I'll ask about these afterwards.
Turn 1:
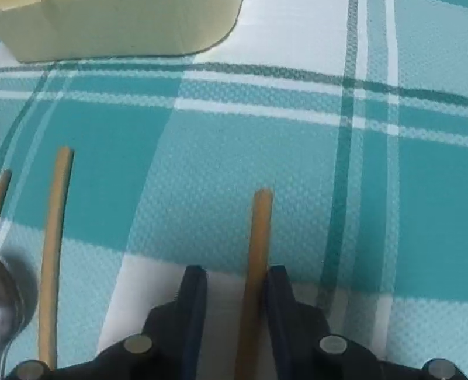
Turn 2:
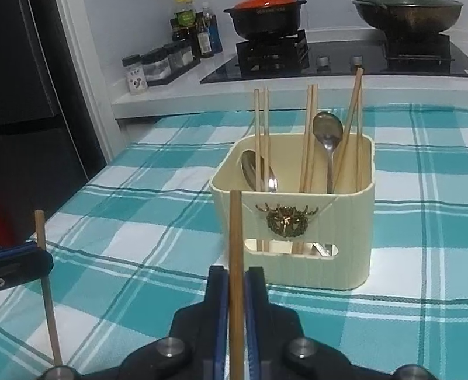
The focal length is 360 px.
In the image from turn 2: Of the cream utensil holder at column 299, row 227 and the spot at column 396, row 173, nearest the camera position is the cream utensil holder at column 299, row 227.
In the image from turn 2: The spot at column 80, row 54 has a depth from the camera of 84 cm.
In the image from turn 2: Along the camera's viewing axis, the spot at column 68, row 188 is 116 cm out.
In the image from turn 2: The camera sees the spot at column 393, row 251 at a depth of 39 cm.
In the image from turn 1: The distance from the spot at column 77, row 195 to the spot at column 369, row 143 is 13 cm.
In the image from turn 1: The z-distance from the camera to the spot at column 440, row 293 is 11 cm.
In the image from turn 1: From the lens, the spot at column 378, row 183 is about 14 cm away.
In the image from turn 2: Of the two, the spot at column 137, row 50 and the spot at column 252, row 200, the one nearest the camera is the spot at column 252, row 200.
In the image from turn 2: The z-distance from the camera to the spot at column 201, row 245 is 47 cm.
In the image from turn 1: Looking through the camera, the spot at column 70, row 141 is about 16 cm away.
